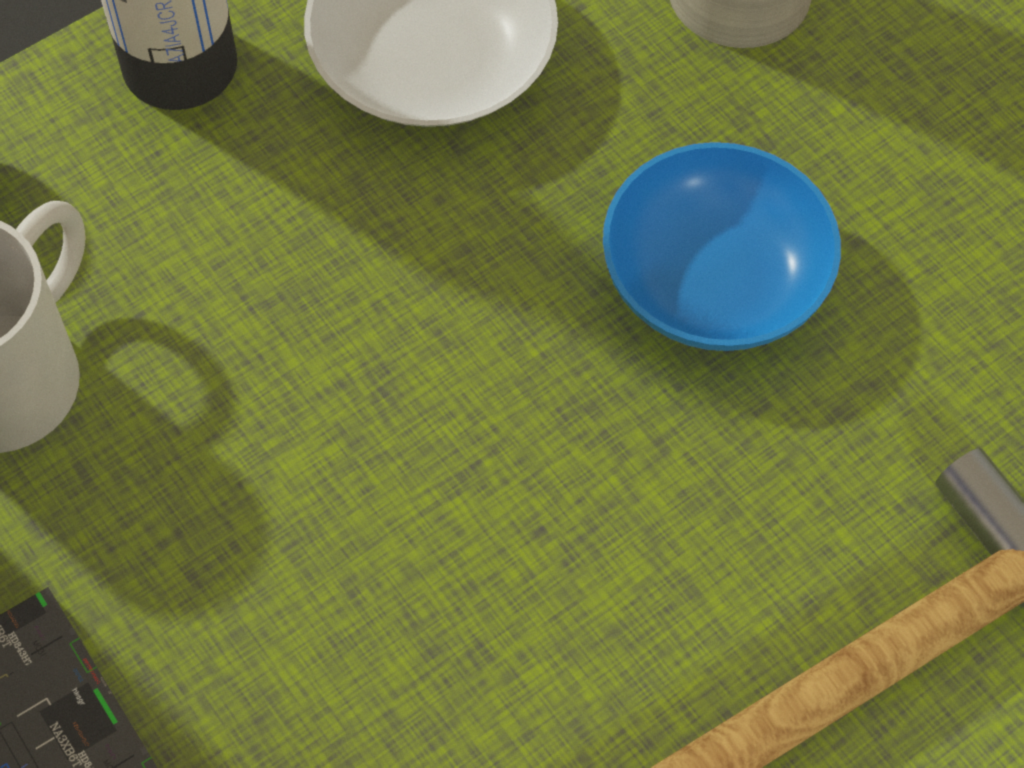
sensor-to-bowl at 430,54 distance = 1040 mm
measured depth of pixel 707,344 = 929 mm
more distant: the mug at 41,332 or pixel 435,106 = pixel 435,106
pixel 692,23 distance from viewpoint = 1047 mm
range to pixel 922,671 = 890 mm
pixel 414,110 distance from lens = 1020 mm
